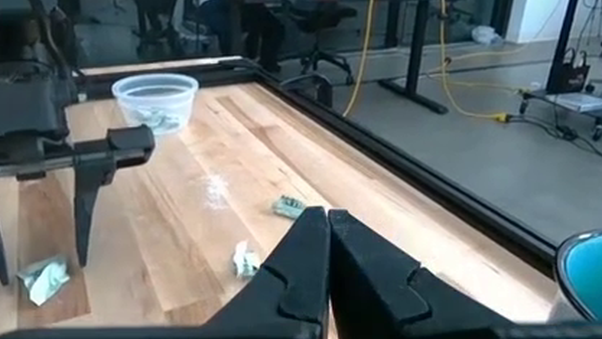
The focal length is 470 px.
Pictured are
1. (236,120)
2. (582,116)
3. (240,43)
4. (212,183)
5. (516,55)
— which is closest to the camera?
(212,183)

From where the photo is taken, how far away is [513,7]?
4.507 meters

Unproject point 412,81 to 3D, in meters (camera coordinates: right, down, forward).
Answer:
(0.817, -0.652, 3.432)

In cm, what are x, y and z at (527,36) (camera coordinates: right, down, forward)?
(224.4, -131.9, 459.8)

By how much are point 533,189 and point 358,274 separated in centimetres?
253.2

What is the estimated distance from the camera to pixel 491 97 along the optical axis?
3473mm

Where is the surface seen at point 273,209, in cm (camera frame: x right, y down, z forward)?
(-2.6, 3.7, 43.8)

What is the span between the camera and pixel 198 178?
0.489 metres

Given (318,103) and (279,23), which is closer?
(318,103)

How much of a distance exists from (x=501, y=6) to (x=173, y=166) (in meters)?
4.798

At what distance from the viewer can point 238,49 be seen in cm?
279.0

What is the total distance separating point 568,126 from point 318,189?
3180mm

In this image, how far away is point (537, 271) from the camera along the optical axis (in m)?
0.372

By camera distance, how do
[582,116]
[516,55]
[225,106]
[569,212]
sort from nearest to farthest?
[225,106]
[569,212]
[582,116]
[516,55]

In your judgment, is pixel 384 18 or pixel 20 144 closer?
pixel 20 144

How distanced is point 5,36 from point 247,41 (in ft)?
8.879

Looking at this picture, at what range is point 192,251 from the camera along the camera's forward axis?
0.377 m

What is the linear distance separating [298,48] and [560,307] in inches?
127.70

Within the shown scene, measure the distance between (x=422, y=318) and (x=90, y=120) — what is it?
0.631 m

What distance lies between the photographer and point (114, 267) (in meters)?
0.357

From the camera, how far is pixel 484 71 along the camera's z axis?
4.084 meters

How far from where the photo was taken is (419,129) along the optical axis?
296.5 cm
